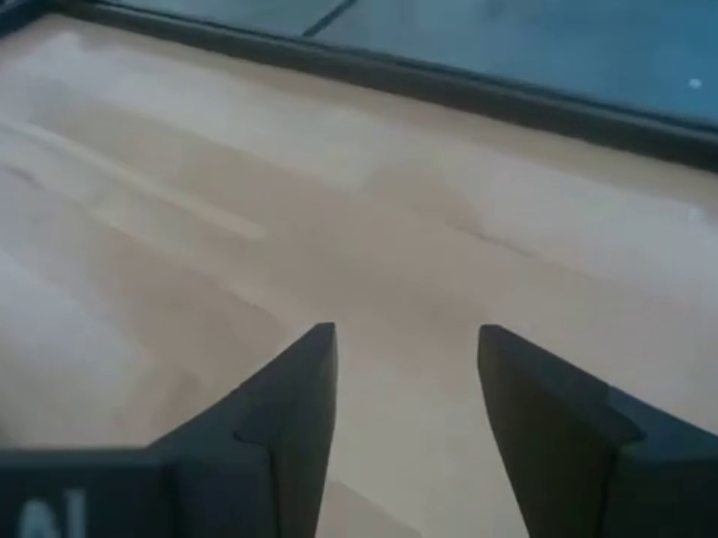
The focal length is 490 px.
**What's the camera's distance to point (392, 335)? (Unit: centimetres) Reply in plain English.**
Around 23.6 centimetres.

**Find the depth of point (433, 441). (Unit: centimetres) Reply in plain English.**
Roughly 20.1 centimetres.

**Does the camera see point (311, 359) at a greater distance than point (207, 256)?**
No

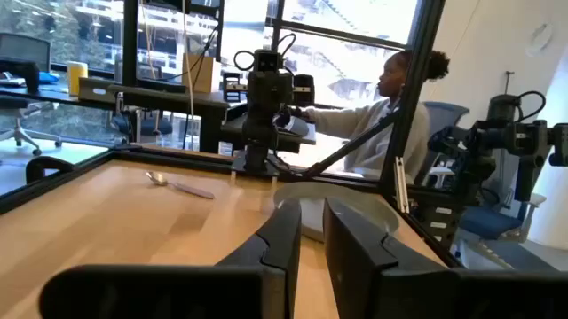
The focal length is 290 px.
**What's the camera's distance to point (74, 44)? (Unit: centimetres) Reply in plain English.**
Around 273.4 centimetres.

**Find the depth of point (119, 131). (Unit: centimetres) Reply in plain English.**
Roughly 272.2 centimetres.

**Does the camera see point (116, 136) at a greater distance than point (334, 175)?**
Yes

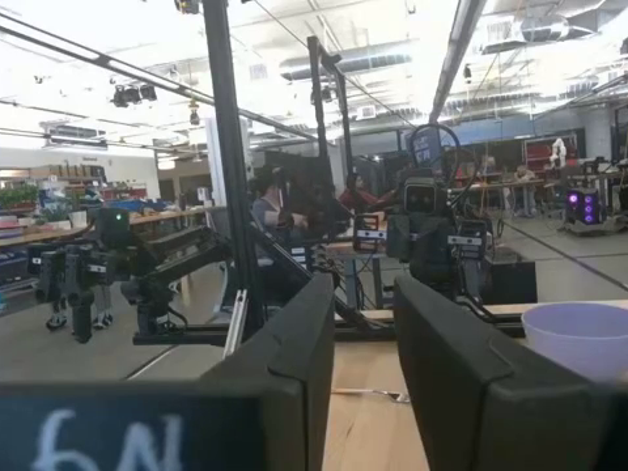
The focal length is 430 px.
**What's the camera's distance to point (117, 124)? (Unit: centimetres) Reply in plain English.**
Around 496.5 centimetres.

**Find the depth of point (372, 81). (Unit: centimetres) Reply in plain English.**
Roughly 473.1 centimetres.

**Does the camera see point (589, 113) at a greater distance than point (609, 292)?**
Yes

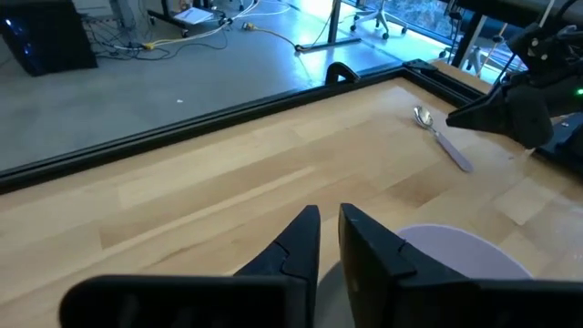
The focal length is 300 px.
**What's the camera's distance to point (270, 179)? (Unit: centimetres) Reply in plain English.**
Around 40.0 centimetres.

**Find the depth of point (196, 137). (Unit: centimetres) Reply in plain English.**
Roughly 46.2 centimetres.

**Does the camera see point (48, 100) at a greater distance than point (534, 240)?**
Yes

